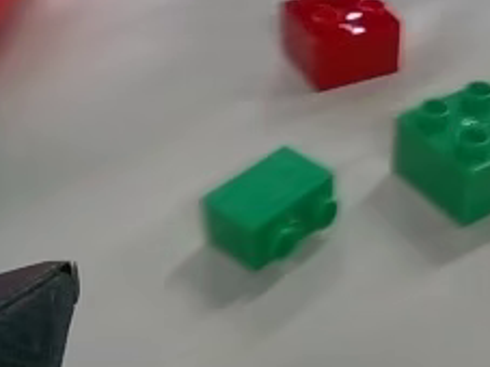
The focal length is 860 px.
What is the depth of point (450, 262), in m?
0.215
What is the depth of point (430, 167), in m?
0.229
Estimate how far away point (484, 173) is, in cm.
21.9
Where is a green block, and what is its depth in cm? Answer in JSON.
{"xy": [471, 147], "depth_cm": 22.0}
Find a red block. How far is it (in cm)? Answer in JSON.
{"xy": [342, 35], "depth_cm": 27.3}
